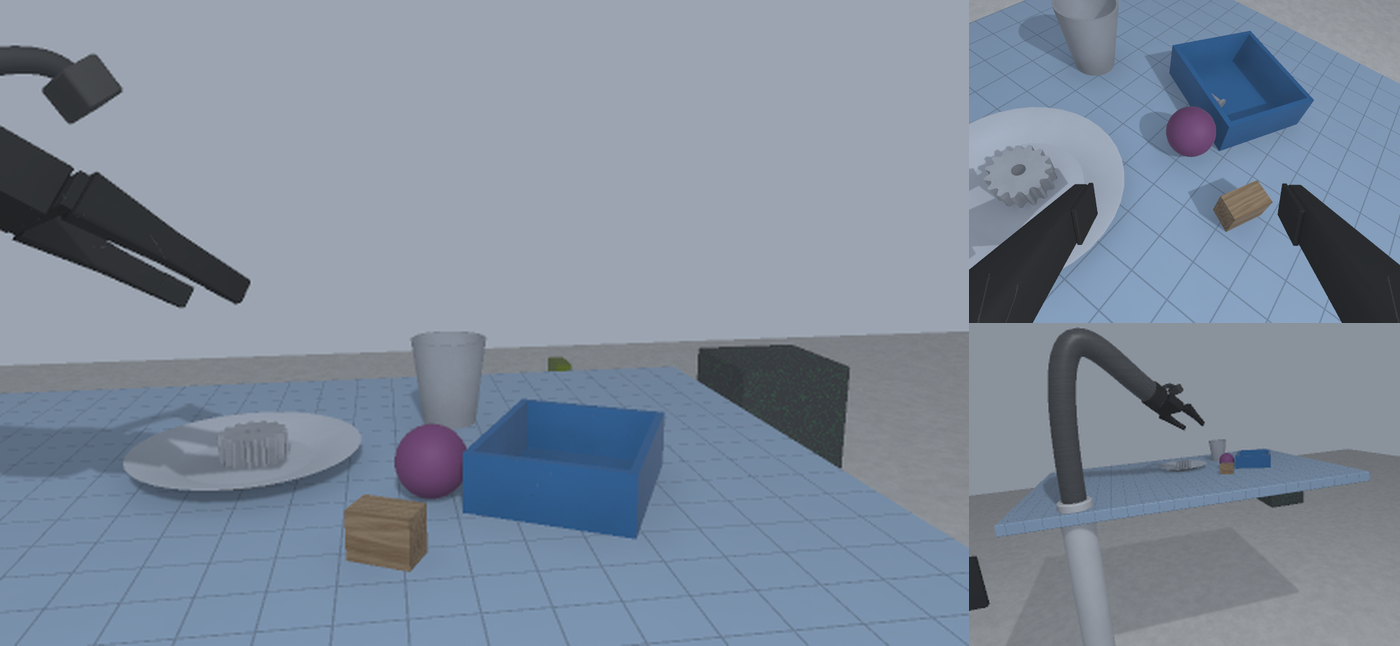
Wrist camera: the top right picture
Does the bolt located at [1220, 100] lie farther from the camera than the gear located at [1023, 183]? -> yes
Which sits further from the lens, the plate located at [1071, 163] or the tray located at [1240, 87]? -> I think the tray.
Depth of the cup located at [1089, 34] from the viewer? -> Its depth is about 32.8 centimetres.
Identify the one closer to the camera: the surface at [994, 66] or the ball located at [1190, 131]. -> It looks like the ball located at [1190, 131] is nearer.
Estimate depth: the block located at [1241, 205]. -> 27.3 centimetres.
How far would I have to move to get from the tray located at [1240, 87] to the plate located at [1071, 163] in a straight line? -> Roughly 25.4 centimetres in a straight line.
